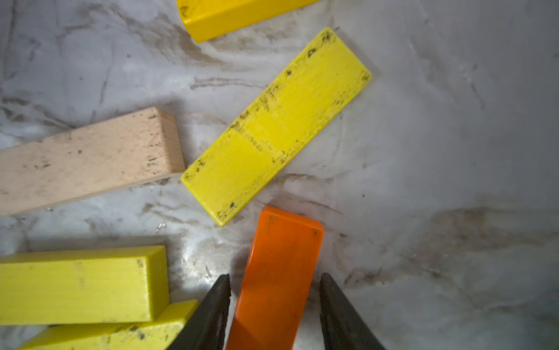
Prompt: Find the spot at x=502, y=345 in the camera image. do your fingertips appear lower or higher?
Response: Higher.

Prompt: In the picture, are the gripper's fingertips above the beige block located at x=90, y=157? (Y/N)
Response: N.

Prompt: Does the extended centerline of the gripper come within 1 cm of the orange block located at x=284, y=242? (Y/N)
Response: N.

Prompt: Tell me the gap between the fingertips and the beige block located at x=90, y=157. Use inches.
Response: 4.1

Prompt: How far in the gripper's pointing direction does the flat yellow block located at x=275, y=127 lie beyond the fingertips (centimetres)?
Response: 2.1

